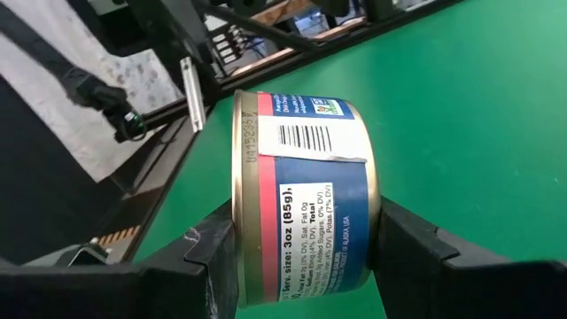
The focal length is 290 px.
Operator: Quick one: depth of the spot at pixel (494, 275)?
[A] 2.4 cm
[B] 0.6 cm
[C] 4.8 cm
[D] 1.2 cm
Robot: [C]
Operator: Camera-to-spot at pixel (68, 115) range?
[A] 451.8 cm
[B] 2026.9 cm
[C] 956.9 cm
[D] 213.3 cm
Robot: [D]
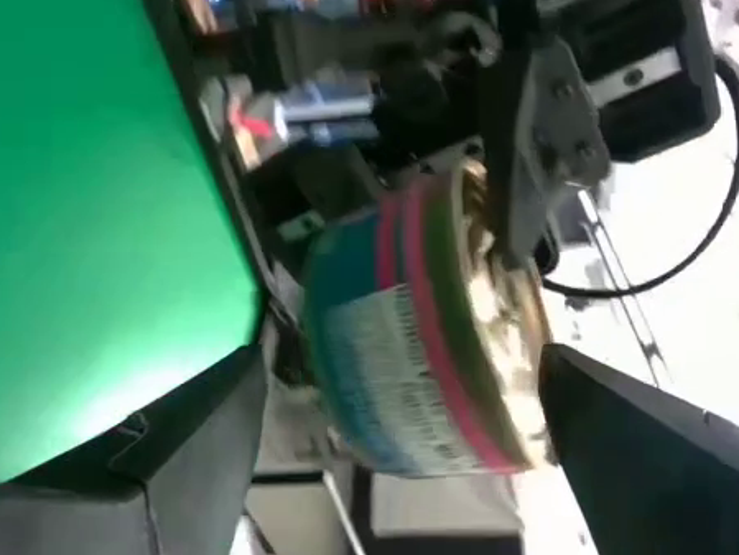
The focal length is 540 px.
Operator: Quick one: depth of the spot at pixel (491, 284)?
[A] 3.2 cm
[B] 6.8 cm
[C] 14.5 cm
Robot: [C]
Operator: Camera-to-spot at pixel (693, 328) range?
[A] 319.2 cm
[B] 888.0 cm
[C] 532.4 cm
Robot: [A]
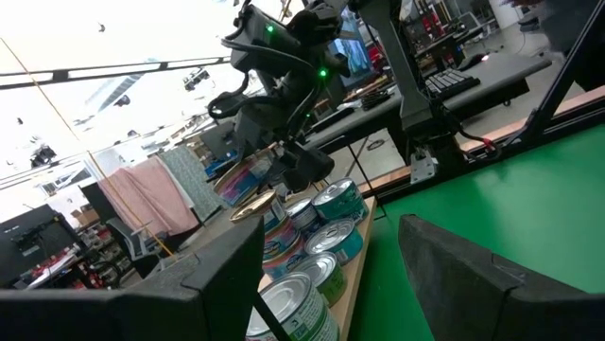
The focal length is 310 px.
Operator: Quick one: depth of the spot at pixel (563, 94)?
[A] 7.5 cm
[B] 14.1 cm
[C] 49.7 cm
[D] 26.4 cm
Robot: [C]
Operator: Camera-to-spot at pixel (164, 122) range?
[A] 1193.9 cm
[B] 797.0 cm
[C] 532.1 cm
[D] 355.2 cm
Robot: [C]
